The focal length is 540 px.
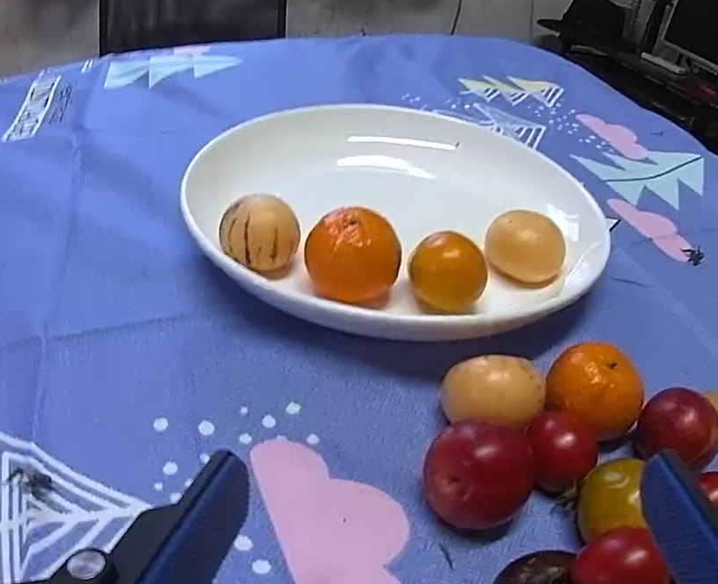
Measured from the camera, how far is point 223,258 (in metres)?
0.236

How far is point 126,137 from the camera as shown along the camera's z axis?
40.8cm

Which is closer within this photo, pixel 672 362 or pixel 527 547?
pixel 527 547

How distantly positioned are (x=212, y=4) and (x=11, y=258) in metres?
0.987

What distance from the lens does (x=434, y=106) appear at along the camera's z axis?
51.1 centimetres

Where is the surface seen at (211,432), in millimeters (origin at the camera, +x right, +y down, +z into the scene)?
(-61, 56, 208)

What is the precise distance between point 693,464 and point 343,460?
5.72 inches

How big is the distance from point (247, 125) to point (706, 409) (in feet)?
1.073

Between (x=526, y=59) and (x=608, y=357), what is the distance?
1.894 ft

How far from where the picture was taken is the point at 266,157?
1.180ft

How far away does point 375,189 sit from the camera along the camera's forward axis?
1.191ft

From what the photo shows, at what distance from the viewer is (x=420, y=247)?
0.826 ft

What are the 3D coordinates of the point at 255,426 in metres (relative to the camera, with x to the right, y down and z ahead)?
(-0.043, 0.055, 0.214)

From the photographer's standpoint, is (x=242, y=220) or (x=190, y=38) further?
(x=190, y=38)

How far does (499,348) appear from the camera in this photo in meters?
0.254

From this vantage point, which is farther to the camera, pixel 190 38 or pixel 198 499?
pixel 190 38

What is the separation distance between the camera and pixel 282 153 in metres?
0.369

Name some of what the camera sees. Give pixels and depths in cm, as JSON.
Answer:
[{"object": "smaller orange fruit", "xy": [448, 272], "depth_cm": 24.3}, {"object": "striped pale fruit", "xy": [260, 235], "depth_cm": 25.4}, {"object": "pale yellow fruit", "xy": [524, 248], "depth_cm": 27.6}, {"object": "white oval plate", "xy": [395, 150], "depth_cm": 40.0}]
